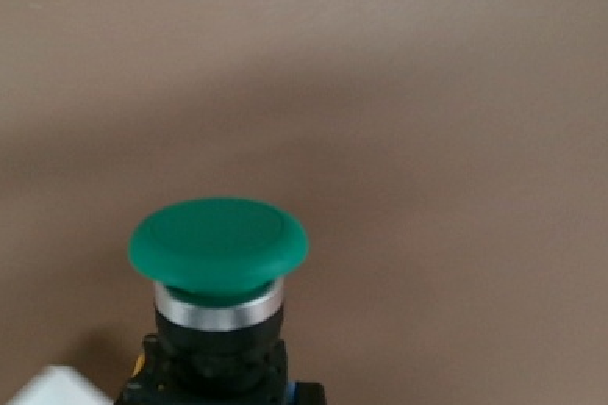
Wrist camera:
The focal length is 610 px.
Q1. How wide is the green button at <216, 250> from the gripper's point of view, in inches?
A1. roughly 1.5in

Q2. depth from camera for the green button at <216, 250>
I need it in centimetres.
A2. roughly 12.9cm

